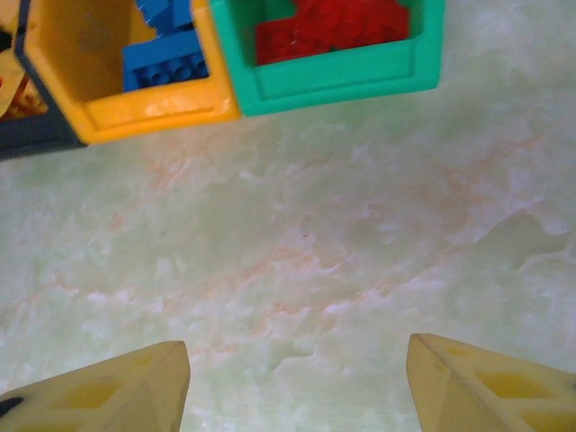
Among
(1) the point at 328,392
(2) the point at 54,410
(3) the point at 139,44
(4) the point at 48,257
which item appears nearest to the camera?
(2) the point at 54,410

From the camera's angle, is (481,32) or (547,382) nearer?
(547,382)

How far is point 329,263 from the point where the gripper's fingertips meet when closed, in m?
0.132

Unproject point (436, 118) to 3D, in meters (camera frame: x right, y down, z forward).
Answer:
(0.094, -0.063, 0.225)

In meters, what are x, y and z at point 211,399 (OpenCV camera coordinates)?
(-0.051, 0.117, 0.223)

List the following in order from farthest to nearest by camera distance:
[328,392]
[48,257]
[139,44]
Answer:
[48,257] > [139,44] > [328,392]

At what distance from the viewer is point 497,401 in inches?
2.31

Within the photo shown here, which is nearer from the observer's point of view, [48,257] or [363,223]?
[363,223]

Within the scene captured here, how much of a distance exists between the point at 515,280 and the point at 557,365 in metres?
0.047

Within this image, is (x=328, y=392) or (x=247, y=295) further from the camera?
(x=247, y=295)

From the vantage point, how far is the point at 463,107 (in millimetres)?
222

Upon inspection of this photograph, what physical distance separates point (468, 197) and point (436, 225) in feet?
0.084

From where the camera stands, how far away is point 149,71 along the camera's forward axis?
9.70 inches

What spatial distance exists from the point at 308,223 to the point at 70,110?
0.582 feet

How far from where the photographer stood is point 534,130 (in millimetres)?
210

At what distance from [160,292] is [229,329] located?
0.192 ft

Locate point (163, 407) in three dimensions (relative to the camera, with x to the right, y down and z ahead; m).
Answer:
(-0.028, 0.043, 0.078)

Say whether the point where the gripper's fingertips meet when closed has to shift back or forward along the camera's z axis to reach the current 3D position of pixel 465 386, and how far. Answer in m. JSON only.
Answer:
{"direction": "back", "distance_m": 0.029}

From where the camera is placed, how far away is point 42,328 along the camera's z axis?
263 mm

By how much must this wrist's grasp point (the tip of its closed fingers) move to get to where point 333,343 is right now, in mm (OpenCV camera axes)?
(24, 41, 120)

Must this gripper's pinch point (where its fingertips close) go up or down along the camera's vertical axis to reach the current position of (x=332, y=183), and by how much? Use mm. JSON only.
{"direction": "up", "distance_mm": 59}

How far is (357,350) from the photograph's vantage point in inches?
8.20

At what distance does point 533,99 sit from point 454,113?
4.6 centimetres

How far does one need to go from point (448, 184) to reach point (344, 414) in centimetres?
15.1

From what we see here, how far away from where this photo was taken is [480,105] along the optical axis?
220 mm

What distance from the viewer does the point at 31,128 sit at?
250 millimetres

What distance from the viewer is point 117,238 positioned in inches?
10.39
